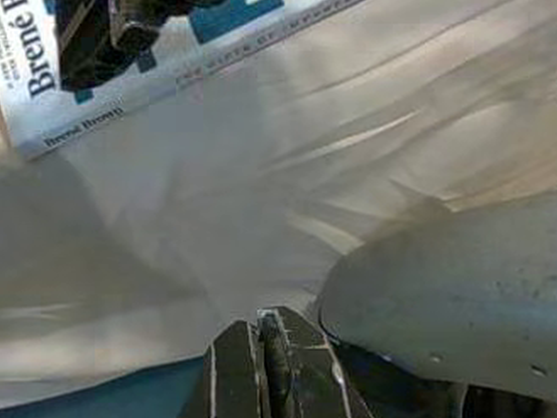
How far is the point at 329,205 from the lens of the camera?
0.359 meters

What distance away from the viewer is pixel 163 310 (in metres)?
0.378

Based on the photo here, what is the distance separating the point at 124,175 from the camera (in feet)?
1.040

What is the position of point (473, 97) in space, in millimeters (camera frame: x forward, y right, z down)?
(340, 90, -52)

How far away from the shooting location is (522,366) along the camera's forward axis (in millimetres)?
269

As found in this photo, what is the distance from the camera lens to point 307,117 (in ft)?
1.067

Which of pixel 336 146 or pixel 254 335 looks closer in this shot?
pixel 254 335

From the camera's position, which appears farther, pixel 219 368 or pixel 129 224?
pixel 129 224

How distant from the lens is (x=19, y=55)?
31.5cm

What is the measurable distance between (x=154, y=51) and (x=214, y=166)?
0.192 ft

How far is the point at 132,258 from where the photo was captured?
343 millimetres

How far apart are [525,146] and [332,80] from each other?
11.6cm

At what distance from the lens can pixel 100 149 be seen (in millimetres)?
313

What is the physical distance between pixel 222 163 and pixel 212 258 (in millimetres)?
58

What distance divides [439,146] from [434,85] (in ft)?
0.114

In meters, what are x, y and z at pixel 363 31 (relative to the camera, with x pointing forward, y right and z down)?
(0.320, 0.037, -0.078)

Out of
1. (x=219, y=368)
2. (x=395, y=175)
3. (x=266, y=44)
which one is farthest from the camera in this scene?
(x=395, y=175)

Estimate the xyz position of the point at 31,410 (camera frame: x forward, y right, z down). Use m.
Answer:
(0.405, -0.151, 0.123)

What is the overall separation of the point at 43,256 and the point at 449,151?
0.207 metres

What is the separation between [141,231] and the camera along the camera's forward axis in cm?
33.4

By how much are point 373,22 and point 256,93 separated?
0.060m

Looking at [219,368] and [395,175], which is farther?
[395,175]

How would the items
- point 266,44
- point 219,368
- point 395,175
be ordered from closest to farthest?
point 219,368, point 266,44, point 395,175
